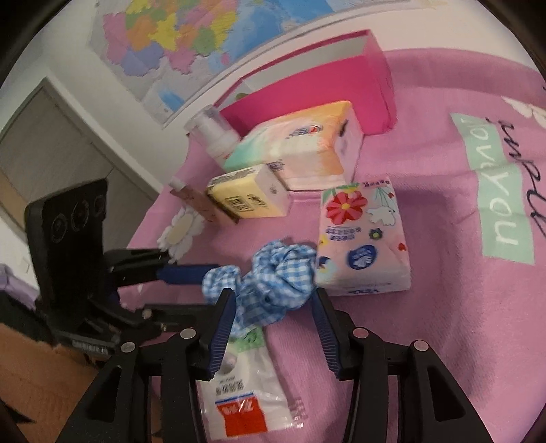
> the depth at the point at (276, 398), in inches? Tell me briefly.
The point at (276, 398) is at a depth of 4.0in.
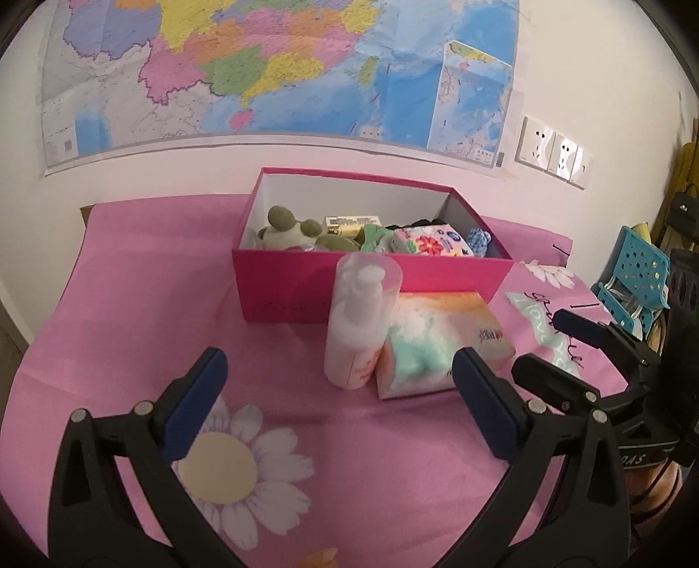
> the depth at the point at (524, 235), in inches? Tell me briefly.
The point at (524, 235) is at a depth of 17.4in.
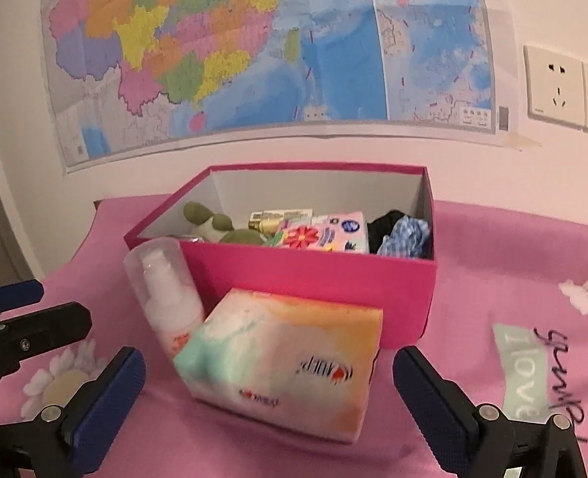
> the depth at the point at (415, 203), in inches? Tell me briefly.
The point at (415, 203) is at a depth of 13.1in.
